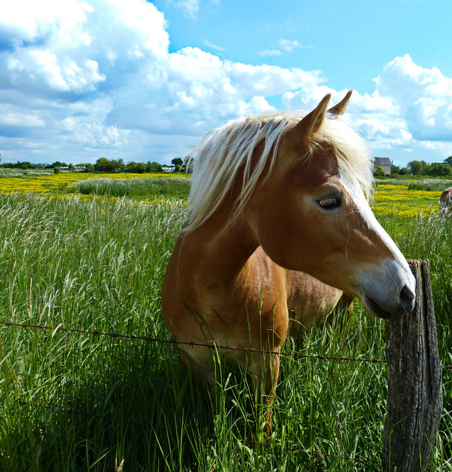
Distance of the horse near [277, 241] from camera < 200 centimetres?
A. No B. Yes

B

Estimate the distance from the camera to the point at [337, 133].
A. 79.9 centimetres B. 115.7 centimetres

B

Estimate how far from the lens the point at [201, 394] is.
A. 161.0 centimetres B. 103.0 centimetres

A

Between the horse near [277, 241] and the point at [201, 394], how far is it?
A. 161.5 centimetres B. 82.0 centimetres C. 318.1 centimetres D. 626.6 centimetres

B

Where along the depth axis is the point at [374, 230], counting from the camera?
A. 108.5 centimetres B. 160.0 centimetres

A

